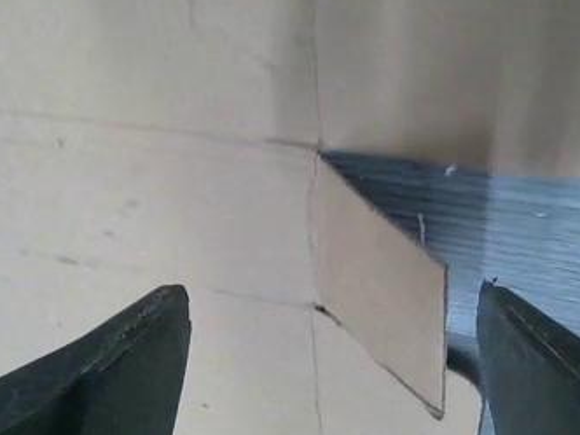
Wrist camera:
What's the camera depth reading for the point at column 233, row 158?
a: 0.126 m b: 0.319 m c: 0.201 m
c: 0.201 m
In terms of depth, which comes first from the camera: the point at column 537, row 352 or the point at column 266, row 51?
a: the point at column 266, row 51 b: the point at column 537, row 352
b: the point at column 537, row 352
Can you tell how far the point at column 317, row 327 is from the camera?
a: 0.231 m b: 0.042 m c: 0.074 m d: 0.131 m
a: 0.231 m
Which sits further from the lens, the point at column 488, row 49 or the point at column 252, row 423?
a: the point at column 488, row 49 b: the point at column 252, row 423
b: the point at column 252, row 423
